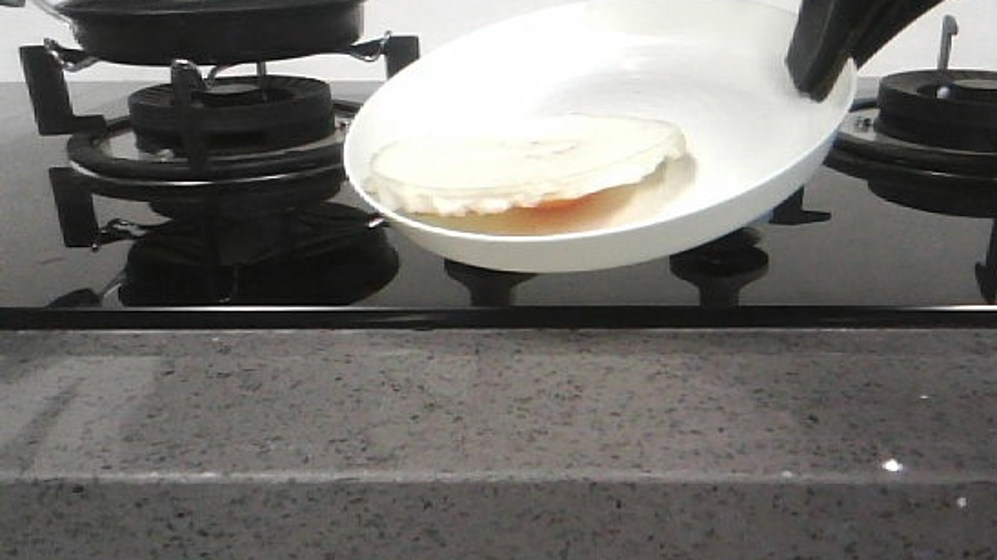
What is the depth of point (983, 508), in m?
0.23
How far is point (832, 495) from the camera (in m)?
0.23
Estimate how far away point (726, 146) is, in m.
0.32
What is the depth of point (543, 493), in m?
0.23
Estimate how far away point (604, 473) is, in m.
0.23
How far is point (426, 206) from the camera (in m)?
0.27
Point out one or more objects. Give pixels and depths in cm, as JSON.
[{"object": "black frying pan", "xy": [177, 24], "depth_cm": 43.0}, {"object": "white plate", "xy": [604, 130], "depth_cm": 55.1}, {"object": "fried egg", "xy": [597, 168], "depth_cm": 26.7}, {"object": "black glass cooktop", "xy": [841, 264], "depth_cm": 48.8}, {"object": "left black pan support", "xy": [115, 171], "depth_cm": 45.7}]
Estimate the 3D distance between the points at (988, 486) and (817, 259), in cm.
27.3
